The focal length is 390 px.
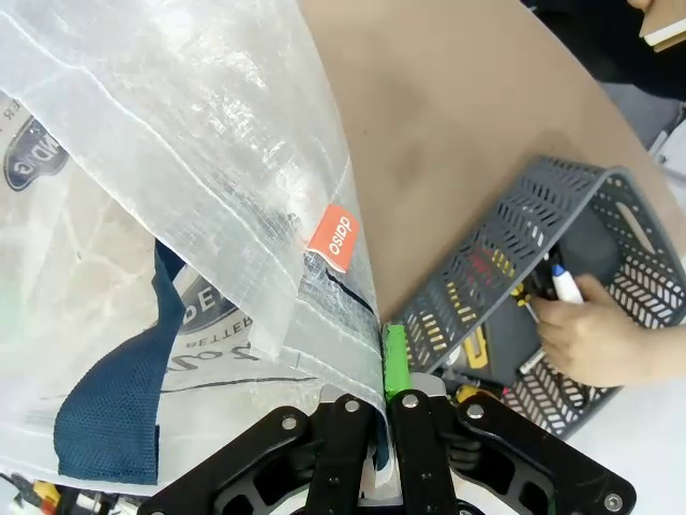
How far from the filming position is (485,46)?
0.316 m

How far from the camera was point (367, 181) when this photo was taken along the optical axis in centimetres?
36.5

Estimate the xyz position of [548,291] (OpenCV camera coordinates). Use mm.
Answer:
(200, 25, 344)

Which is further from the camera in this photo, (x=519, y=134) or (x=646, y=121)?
(x=646, y=121)

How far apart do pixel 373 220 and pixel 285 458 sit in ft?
1.011

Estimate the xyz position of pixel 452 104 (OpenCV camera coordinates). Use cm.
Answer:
(10.4, -15.3, 33.9)

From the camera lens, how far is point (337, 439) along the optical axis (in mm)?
92

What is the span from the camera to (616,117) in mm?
343

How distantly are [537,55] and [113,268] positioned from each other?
1.531ft

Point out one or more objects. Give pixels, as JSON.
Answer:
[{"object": "orange tag", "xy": [333, 237]}]

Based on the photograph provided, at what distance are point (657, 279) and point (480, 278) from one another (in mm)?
255

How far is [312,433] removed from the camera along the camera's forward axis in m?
0.097

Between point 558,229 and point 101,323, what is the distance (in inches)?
16.43

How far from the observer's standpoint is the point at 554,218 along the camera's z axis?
0.868ft

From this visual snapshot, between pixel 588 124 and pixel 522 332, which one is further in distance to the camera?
pixel 522 332

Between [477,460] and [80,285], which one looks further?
[80,285]

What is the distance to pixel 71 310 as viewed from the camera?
0.327 m

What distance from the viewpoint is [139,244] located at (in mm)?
318
